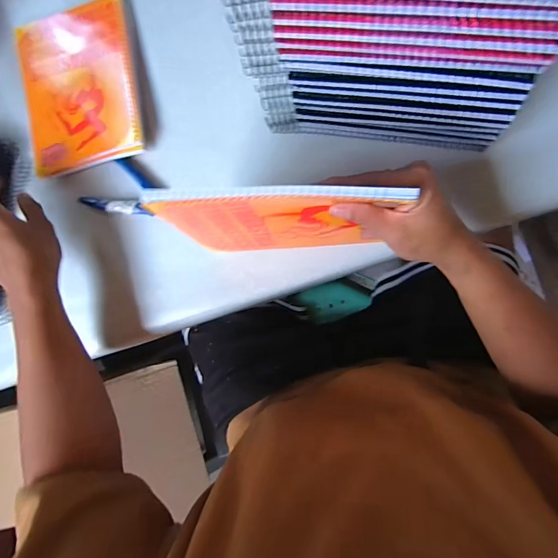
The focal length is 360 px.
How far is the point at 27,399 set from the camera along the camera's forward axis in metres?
0.346

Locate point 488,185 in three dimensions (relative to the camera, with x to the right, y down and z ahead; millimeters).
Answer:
(215, -96, 359)

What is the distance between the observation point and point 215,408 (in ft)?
1.825

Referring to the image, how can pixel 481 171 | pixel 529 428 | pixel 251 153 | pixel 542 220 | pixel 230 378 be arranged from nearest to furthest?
1. pixel 529 428
2. pixel 481 171
3. pixel 251 153
4. pixel 230 378
5. pixel 542 220

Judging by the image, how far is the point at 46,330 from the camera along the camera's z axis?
363 mm

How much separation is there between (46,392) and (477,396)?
38.9 cm

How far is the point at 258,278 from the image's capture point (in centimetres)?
39.8

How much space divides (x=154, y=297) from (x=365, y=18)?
349 mm

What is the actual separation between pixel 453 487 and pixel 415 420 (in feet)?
0.210

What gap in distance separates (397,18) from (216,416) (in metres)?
0.527

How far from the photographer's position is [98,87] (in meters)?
0.434

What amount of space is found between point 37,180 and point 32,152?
3.8 cm

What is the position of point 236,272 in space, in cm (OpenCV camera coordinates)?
(-4.7, -0.8, 40.4)

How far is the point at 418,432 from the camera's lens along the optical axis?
26.7cm

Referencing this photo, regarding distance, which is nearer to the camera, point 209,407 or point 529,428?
point 529,428

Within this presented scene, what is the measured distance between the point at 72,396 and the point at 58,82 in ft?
1.211

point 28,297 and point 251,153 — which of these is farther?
point 251,153

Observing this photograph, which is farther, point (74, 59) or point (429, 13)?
point (74, 59)

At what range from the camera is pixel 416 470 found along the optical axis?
23.7 centimetres

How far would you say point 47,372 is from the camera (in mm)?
353

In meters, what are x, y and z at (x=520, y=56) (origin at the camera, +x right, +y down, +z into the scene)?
(0.167, -0.154, 0.238)

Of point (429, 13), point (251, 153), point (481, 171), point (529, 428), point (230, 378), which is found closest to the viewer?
point (429, 13)

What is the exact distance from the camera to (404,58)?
10.25 inches
